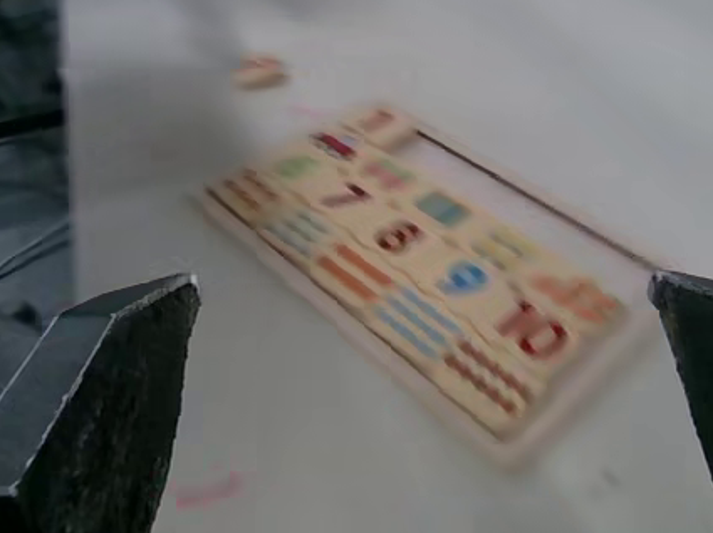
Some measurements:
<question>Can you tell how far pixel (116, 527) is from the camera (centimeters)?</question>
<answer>7.1 cm</answer>
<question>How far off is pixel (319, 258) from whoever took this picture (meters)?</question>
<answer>0.279 m</answer>
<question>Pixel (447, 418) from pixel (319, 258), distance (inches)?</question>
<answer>3.6 in</answer>
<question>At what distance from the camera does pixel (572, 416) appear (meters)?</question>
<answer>0.224 m</answer>
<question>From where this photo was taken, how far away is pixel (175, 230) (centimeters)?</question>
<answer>29.8 cm</answer>
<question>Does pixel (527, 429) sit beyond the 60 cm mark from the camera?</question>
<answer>no</answer>
